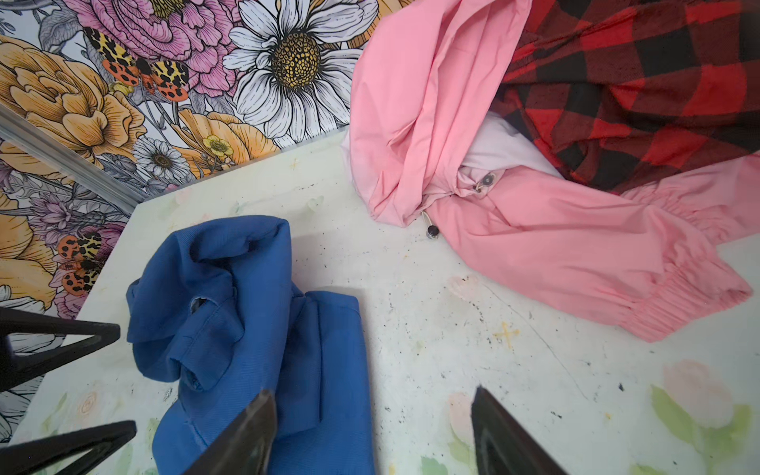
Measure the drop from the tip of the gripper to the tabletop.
8.6 inches.
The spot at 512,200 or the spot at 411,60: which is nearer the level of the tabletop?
The spot at 512,200.
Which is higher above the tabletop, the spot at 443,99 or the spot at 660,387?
The spot at 443,99.
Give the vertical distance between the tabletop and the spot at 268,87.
4.2 inches.
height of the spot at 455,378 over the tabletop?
0.0 inches.
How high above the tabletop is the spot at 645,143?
2.0 inches.
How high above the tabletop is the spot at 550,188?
1.5 inches.
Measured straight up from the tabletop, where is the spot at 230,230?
5.7 inches.
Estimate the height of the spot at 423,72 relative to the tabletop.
6.1 inches.
